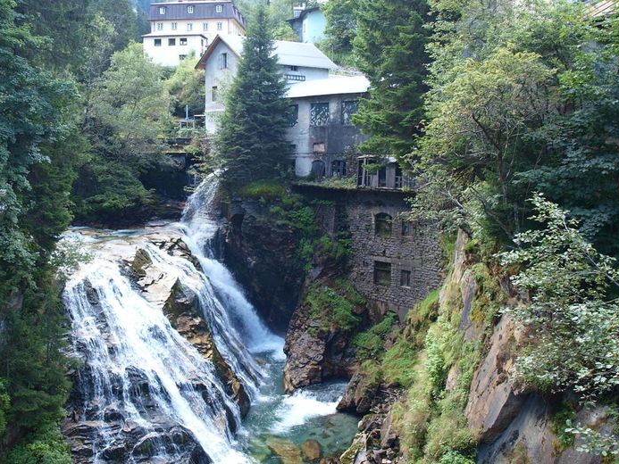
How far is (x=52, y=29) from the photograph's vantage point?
18.1 m

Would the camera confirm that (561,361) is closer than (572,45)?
Yes

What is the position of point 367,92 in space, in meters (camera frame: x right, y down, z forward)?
(2.64, -6.43, 27.97)

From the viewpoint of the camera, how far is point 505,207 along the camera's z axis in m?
12.5

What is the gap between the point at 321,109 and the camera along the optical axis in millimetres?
29741

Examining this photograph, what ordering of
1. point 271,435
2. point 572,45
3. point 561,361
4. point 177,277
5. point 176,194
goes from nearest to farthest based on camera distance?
point 561,361 < point 572,45 < point 271,435 < point 177,277 < point 176,194

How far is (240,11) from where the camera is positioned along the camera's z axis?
7113 centimetres

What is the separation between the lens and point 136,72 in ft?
105

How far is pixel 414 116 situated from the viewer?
2195 cm

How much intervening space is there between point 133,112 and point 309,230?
12108 millimetres

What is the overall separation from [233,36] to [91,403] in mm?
28720

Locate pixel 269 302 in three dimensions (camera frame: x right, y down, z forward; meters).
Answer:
(-1.93, 3.33, 28.53)

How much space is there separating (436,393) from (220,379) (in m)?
7.97

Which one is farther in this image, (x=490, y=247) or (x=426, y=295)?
(x=426, y=295)

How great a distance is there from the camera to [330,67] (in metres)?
38.2

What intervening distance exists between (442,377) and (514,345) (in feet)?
12.3

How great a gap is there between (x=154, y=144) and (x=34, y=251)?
16.5 meters

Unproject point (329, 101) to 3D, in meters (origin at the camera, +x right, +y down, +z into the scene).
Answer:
(0.93, -6.37, 29.44)

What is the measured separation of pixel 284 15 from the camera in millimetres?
64746

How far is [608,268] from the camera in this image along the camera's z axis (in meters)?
8.39

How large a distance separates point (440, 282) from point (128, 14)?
39700 millimetres

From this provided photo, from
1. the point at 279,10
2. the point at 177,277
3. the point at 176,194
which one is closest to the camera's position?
the point at 177,277
